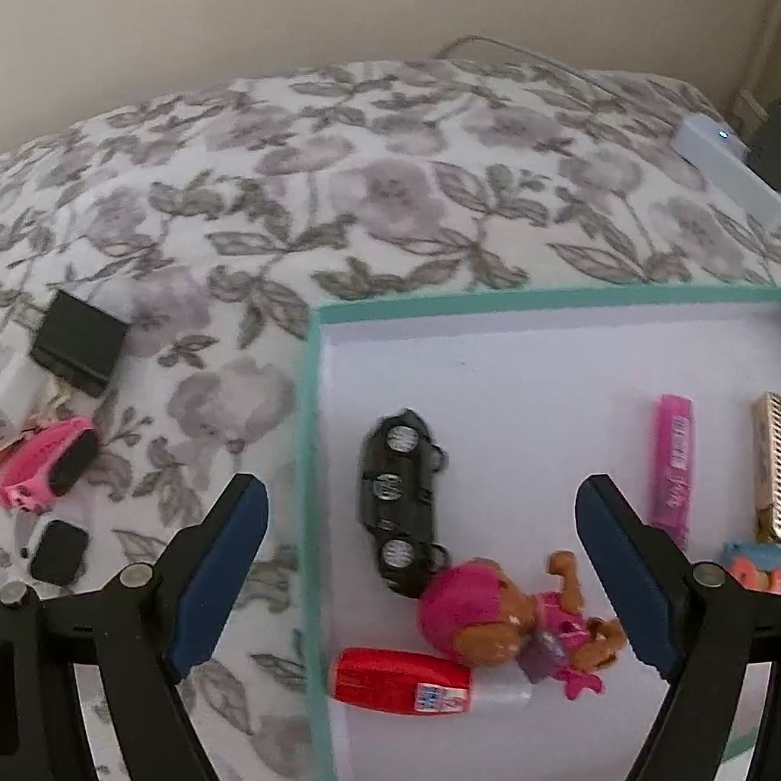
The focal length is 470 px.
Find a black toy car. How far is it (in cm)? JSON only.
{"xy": [396, 504], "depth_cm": 16.7}
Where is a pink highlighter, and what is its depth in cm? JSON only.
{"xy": [674, 460], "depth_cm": 19.0}
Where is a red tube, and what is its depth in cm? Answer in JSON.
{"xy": [398, 680], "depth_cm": 14.2}
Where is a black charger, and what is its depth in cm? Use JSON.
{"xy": [79, 342], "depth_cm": 20.1}
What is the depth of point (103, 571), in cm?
17.7
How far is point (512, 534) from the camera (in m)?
0.19
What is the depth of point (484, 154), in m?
0.31
